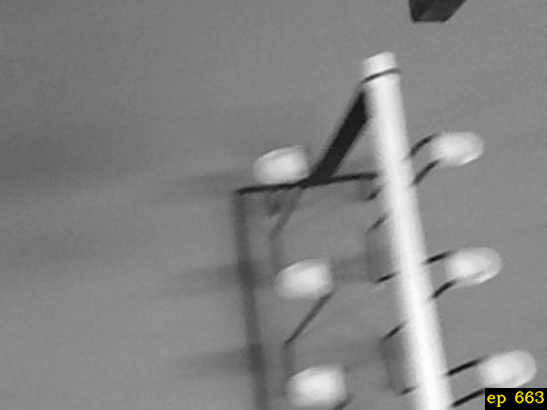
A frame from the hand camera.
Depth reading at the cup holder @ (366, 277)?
approx. 616 mm
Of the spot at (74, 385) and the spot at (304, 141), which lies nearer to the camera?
the spot at (74, 385)
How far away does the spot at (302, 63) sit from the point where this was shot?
approx. 667 mm
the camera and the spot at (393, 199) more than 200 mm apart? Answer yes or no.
yes
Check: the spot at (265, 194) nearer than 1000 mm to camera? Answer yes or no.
yes
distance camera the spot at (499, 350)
approx. 612 mm
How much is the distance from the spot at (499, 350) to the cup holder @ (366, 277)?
approx. 115 mm
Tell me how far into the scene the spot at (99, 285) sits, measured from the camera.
approx. 578 mm
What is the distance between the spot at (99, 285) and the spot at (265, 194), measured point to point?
approx. 155 mm
